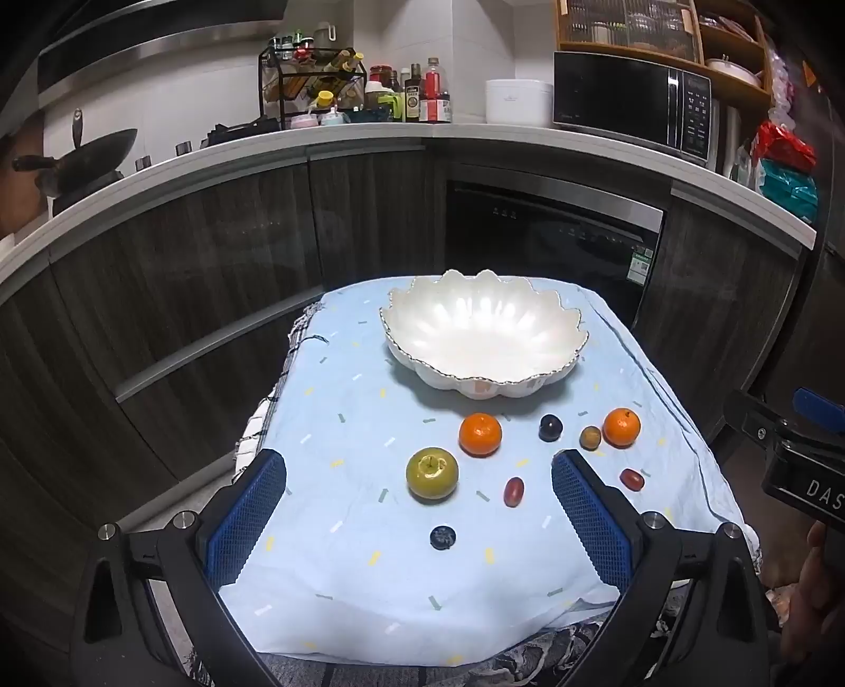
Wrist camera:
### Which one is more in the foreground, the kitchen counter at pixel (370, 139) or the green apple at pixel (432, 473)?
The green apple.

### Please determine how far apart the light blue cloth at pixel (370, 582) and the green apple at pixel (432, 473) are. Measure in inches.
~4.3 in.

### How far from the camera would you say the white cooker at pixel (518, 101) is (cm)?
~70.2 cm.

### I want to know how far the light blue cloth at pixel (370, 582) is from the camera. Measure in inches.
~8.7 in.

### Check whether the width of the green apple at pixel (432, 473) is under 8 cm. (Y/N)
Y.

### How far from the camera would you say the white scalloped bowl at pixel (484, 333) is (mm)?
~495 mm.

